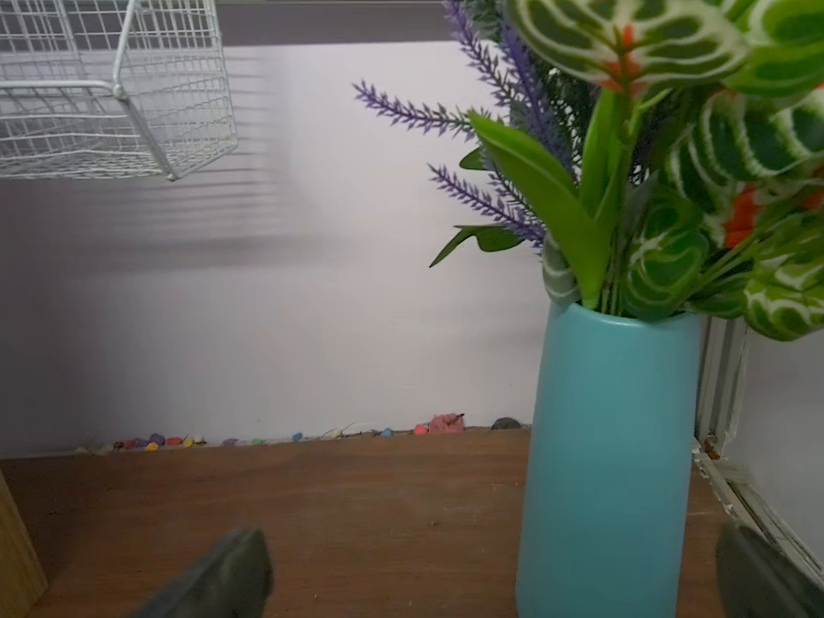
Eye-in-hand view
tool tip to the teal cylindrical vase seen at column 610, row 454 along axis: 11.8 cm
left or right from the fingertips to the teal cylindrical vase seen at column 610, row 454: right
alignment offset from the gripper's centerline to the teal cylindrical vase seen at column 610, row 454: 6.3 cm right, then 8.8 cm down
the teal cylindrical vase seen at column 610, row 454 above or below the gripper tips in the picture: above
